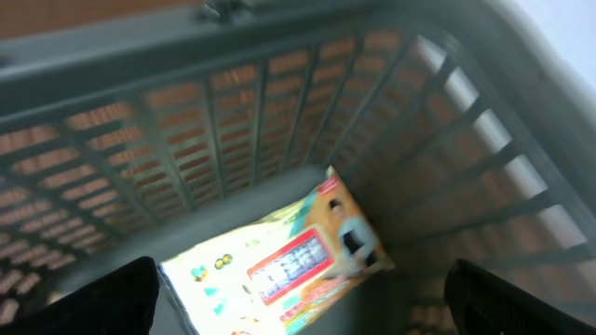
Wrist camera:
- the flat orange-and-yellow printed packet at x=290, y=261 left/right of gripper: Left
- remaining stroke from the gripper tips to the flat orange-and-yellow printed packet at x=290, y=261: 0.168 metres
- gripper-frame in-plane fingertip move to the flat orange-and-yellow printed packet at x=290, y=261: 0.010 metres to the left, 0.153 metres down
